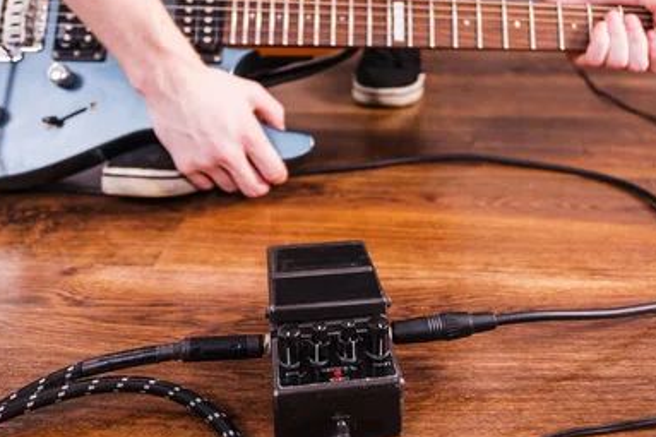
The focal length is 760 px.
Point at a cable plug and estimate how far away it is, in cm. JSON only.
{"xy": [441, 328], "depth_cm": 48.5}
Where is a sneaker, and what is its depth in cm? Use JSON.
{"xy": [387, 79], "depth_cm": 90.5}
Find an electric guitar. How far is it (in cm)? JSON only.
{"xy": [230, 7], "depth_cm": 68.8}
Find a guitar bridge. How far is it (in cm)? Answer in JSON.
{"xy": [21, 17], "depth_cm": 68.2}
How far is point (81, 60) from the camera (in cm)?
68.0
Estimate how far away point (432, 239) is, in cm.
64.7
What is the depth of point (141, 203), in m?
0.706
